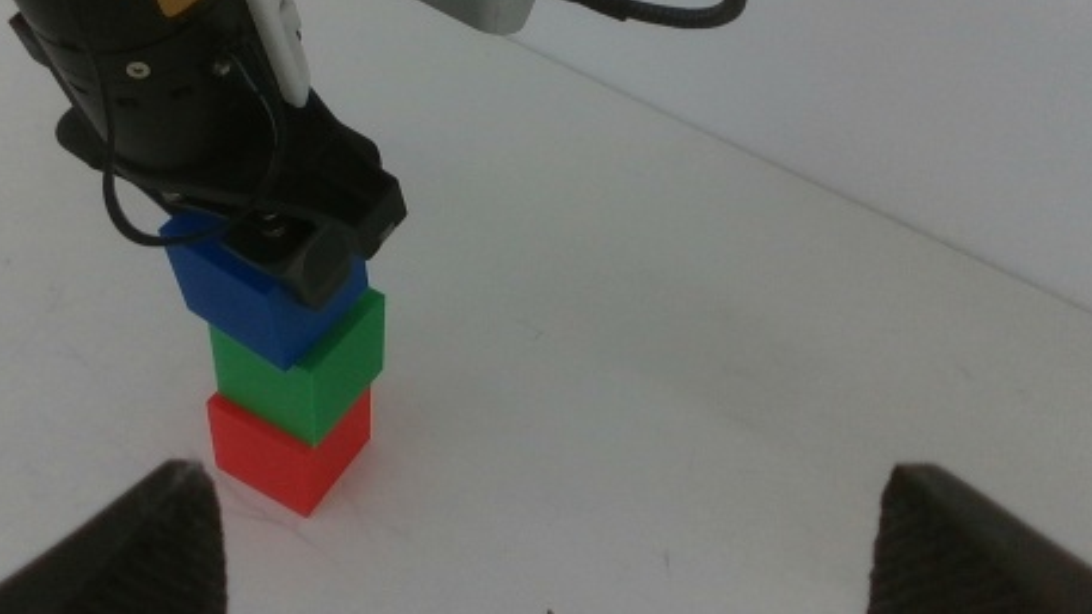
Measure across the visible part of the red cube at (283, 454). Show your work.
Actual size ≈ 6.5 cm
Edge pixels: (216, 458), (359, 451)
Size in the image = √((359 - 216)² + (458 - 451)²) = 143 px
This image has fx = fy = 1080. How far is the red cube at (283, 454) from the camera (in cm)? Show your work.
Distance from the camera = focal length × actual size / size in the image = 1080 × 6.5 / 143 = 49.1 cm
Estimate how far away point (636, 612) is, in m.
0.48
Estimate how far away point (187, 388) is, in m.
0.54
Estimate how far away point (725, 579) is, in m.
0.49
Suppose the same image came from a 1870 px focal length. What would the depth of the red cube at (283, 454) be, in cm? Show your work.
Distance from the camera = focal length × actual size / size in the image = 1870 × 6.5 / 143 = 85.0 cm
